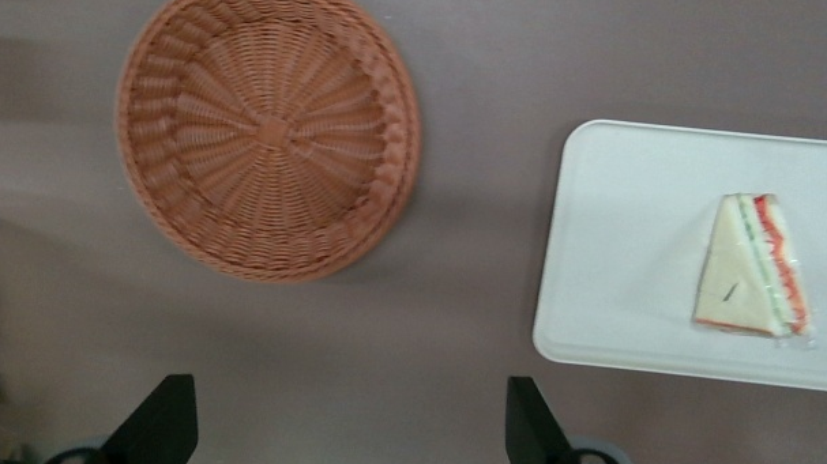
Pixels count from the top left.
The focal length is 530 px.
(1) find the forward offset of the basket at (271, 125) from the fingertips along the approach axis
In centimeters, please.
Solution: 39.2 cm.
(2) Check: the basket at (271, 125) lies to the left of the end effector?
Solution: Yes.
